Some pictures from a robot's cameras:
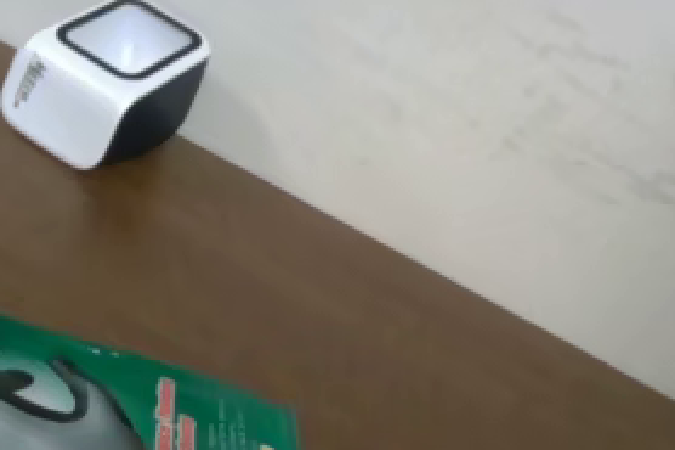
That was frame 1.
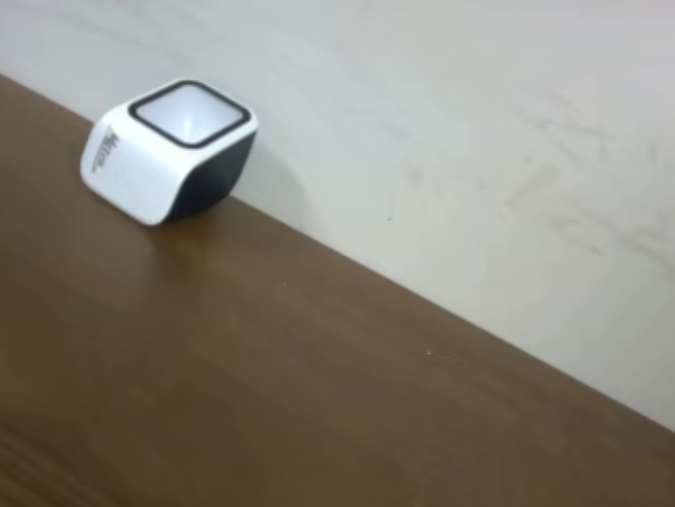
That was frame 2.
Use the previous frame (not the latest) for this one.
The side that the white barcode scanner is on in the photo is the left.
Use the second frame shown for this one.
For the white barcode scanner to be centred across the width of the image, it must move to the right.
